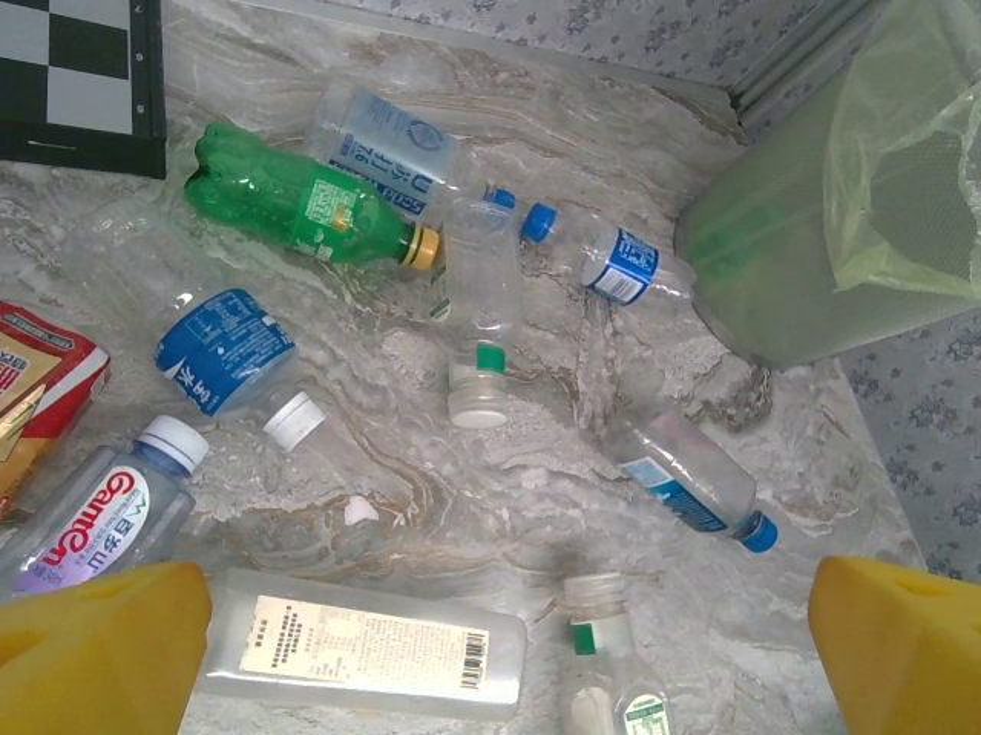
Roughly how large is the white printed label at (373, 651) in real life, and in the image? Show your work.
Physical size ~ 12.3 cm
Opposite edges: (250, 633), (485, 668)
Size in the image = sqrt((485 - 250)**2 + (668 - 633)**2) = 238 px
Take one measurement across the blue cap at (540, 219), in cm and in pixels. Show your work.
Physical size ~ 3.1 cm
Opposite edges: (531, 239), (548, 205)
Size in the image = sqrt((548 - 531)**2 + (239 - 205)**2) = 38 px
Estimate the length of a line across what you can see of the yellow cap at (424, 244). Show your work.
Physical size ~ 2.9 cm
Opposite edges: (416, 269), (430, 230)
Size in the image = sqrt((430 - 416)**2 + (269 - 230)**2) = 41 px
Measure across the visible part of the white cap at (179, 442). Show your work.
Physical size ~ 3.1 cm
Opposite edges: (149, 424), (203, 457)
Size in the image = sqrt((203 - 149)**2 + (457 - 424)**2) = 63 px
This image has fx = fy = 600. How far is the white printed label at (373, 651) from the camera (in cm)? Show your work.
Distance from the camera = focal length * physical size / size in the image = 600 * 12.3 / 238 = 31.0 cm
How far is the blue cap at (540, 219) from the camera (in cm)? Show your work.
Distance from the camera = focal length * physical size / size in the image = 600 * 3.1 / 38 = 48.9 cm
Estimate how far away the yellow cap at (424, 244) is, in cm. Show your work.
Distance from the camera = focal length * physical size / size in the image = 600 * 2.9 / 41 = 42.4 cm
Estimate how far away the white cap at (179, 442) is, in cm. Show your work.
Distance from the camera = focal length * physical size / size in the image = 600 * 3.1 / 63 = 29.5 cm
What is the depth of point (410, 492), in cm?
40.1
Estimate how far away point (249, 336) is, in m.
0.323
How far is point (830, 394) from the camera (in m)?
0.659
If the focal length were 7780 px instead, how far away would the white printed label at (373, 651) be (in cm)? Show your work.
Distance from the camera = focal length * physical size / size in the image = 7780 * 12.3 / 238 = 402.1 cm
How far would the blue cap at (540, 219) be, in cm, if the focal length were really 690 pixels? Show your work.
Distance from the camera = focal length * physical size / size in the image = 690 * 3.1 / 38 = 56.3 cm
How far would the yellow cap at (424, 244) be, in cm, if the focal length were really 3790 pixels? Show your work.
Distance from the camera = focal length * physical size / size in the image = 3790 * 2.9 / 41 = 268.1 cm
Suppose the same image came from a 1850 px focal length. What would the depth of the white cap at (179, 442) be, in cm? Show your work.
Distance from the camera = focal length * physical size / size in the image = 1850 * 3.1 / 63 = 91.0 cm
